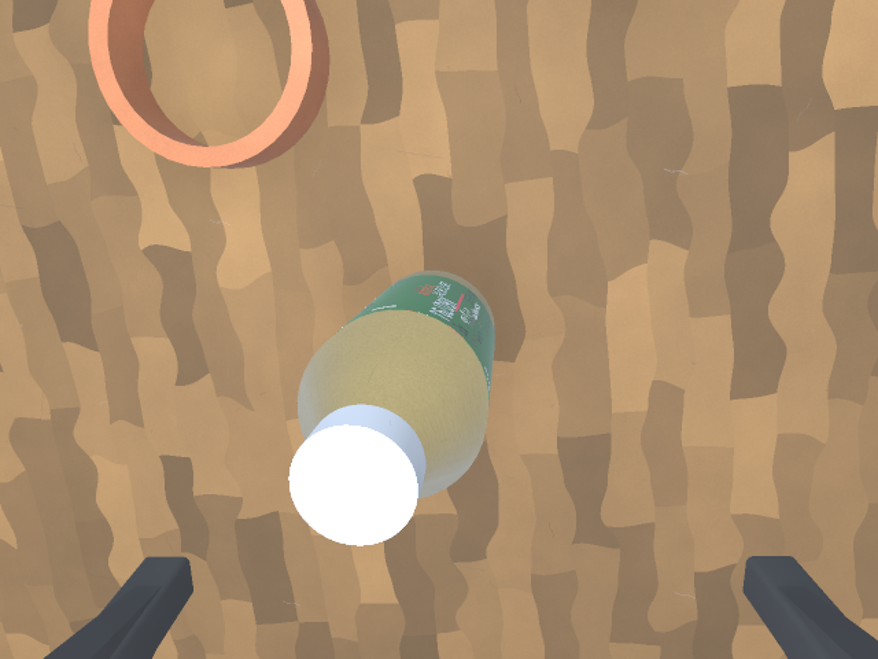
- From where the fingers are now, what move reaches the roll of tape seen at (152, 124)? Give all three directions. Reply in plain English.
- The three-part move needed to put the fingertips on the roll of tape is 129 millimeters left, 92 millimeters up and 165 millimeters forward.
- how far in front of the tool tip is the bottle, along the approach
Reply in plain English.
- The approach depth from the fingertips to the bottle is about 44 millimeters.
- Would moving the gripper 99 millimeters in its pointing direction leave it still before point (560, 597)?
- Yes.
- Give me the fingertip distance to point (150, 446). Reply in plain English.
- The distance separating point (150, 446) from the fingertips is 252 millimeters.
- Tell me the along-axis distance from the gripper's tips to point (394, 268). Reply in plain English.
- The axial distance from the jaws to point (394, 268) is 175 millimeters.
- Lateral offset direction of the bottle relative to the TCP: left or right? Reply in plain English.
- To bring the tool in line with the bottle, nudge it left.
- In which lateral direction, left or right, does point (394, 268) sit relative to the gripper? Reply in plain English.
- In this image, point (394, 268) sits on the gripper's left.
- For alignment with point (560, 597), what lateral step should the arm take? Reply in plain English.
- The sideways correction needed to align the end effector with point (560, 597) is 51 millimeters right.
